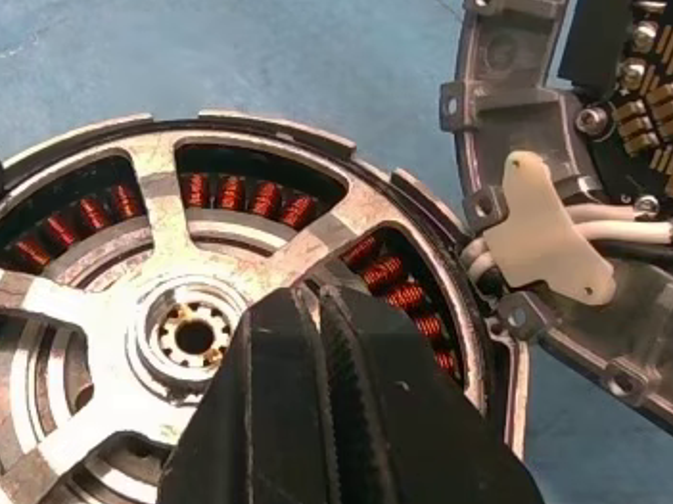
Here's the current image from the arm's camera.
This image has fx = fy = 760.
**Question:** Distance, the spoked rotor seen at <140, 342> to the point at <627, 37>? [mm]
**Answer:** approximately 80mm

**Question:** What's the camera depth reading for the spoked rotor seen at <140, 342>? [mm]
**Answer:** approximately 106mm

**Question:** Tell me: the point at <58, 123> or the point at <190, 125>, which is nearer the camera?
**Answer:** the point at <190, 125>

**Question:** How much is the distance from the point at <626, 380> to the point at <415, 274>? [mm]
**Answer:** approximately 33mm

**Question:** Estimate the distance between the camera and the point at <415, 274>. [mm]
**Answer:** approximately 122mm

